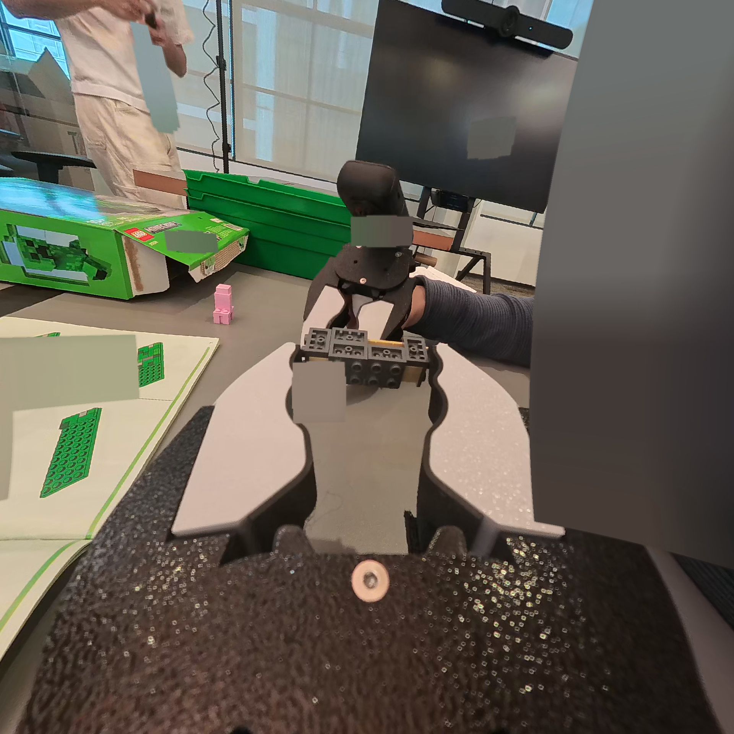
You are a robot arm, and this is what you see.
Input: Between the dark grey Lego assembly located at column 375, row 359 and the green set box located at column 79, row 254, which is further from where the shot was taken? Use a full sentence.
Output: In this photo, of the green set box located at column 79, row 254 and the dark grey Lego assembly located at column 375, row 359, the more distant one is the green set box.
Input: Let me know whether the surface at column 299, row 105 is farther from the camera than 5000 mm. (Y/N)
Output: N
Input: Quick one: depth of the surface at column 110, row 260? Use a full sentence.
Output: The depth of the surface at column 110, row 260 is 32.3 cm.
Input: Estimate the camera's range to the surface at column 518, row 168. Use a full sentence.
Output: The estimated depth of the surface at column 518, row 168 from the camera is 244.7 cm.
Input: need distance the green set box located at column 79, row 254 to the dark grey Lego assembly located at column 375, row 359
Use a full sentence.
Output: The direct distance between the green set box located at column 79, row 254 and the dark grey Lego assembly located at column 375, row 359 works out to 37.4 cm.
